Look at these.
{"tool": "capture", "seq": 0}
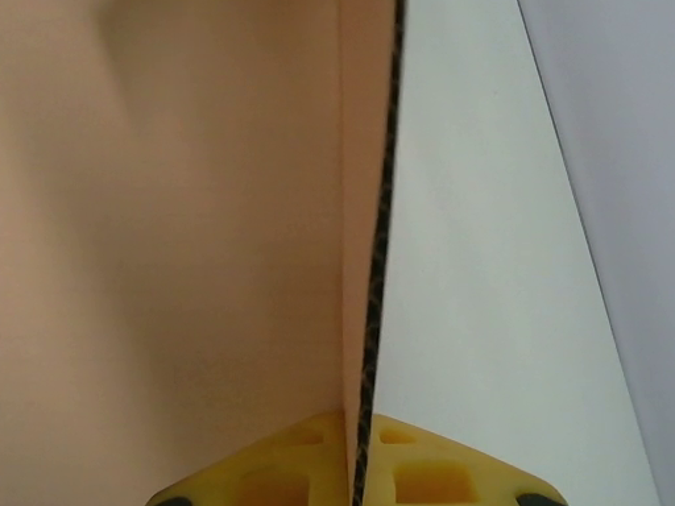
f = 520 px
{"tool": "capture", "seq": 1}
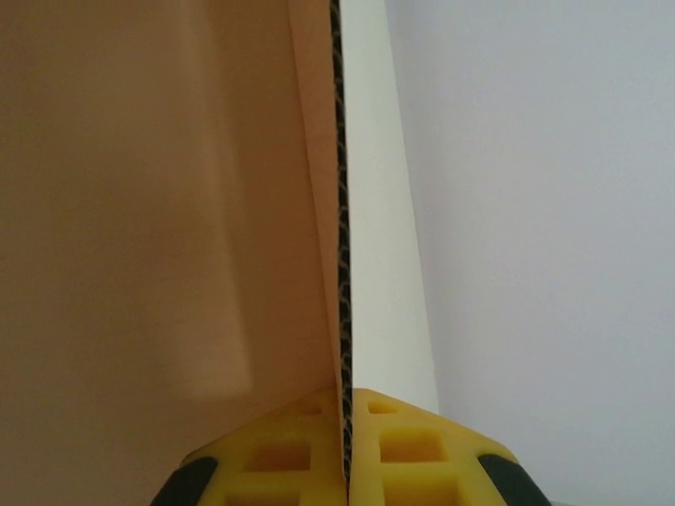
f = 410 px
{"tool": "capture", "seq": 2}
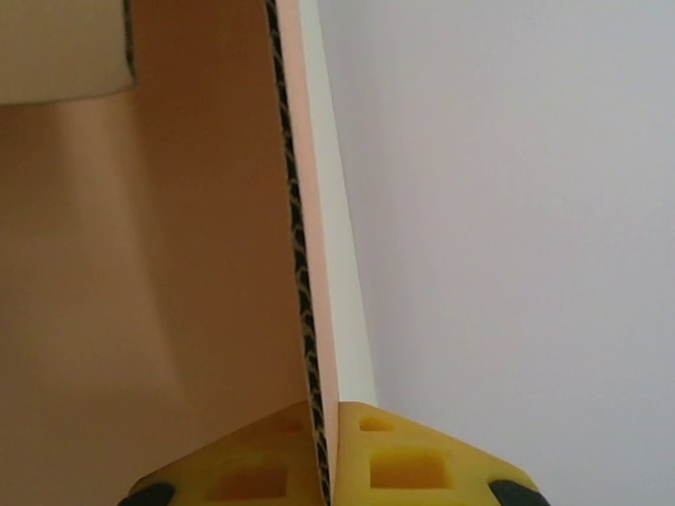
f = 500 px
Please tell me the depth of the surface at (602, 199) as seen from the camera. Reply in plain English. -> Measured from the camera, the surface at (602, 199) is 42.1 centimeters away.
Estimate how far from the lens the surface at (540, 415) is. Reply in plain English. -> The distance from the camera to the surface at (540, 415) is 53.0 centimeters.
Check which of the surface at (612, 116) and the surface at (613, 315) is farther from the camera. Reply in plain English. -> Of the surface at (612, 116) and the surface at (613, 315), the one sitting further away is the surface at (613, 315).
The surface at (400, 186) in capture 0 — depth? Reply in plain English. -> The distance between the camera and the surface at (400, 186) in capture 0 comes out to 26.5 centimeters.
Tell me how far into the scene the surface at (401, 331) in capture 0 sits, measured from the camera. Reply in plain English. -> The camera sees the surface at (401, 331) in capture 0 at a depth of 25.3 centimeters.
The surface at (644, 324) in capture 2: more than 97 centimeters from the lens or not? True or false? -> false
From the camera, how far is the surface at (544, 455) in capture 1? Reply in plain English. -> Along the camera's viewing axis, the surface at (544, 455) in capture 1 is 55.5 centimeters out.
